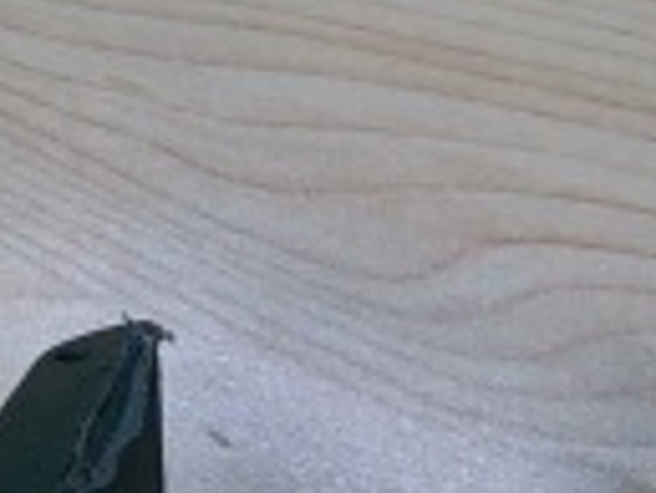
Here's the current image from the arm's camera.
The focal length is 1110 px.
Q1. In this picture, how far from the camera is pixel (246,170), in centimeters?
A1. It's about 13.8 centimeters away.

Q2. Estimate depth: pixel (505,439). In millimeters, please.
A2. It's 116 millimeters away.

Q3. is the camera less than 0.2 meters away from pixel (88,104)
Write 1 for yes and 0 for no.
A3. 1

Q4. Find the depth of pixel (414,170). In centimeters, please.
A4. Approximately 13.7 centimeters.

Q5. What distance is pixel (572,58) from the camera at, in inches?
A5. I'd say 5.8 inches.

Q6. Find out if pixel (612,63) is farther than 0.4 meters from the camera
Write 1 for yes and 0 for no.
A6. 0

